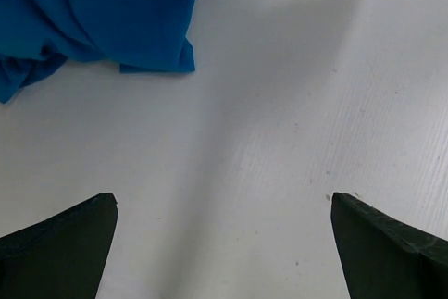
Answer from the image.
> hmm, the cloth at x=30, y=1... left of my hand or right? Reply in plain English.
Left, no doubt.
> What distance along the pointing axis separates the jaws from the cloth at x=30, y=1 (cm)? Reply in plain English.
The cloth at x=30, y=1: 22.1 centimetres.
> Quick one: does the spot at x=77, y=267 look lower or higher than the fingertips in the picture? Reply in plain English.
The spot at x=77, y=267 is lower in the picture.
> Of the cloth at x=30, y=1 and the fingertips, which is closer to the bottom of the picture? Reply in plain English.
The fingertips are nearer the bottom of the picture than the cloth at x=30, y=1.
